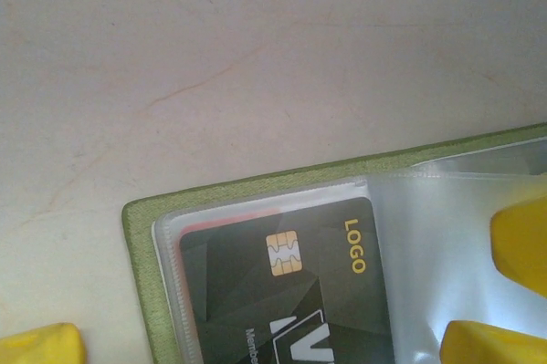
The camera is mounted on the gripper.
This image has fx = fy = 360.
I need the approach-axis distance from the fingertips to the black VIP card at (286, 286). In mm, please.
Close to 8 mm.

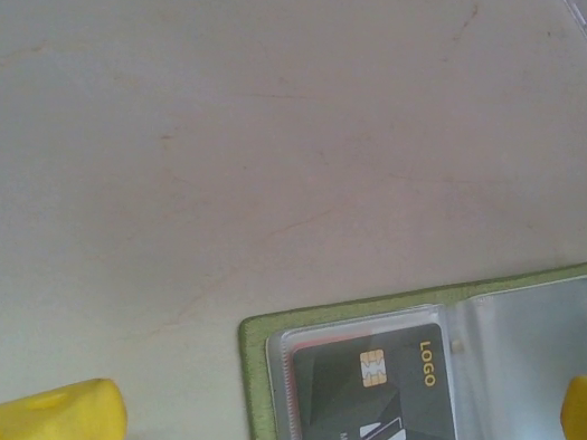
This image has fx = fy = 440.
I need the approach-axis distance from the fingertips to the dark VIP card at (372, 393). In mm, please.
Close to 36 mm.

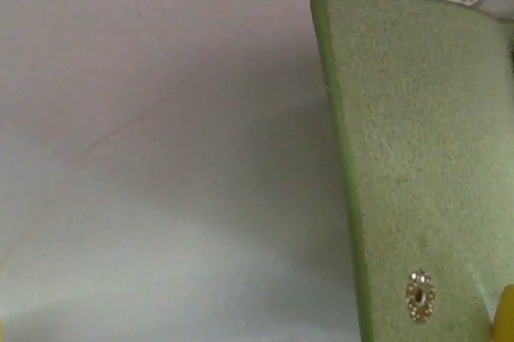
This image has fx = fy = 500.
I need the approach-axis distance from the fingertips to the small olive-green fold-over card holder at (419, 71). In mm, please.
Close to 17 mm.

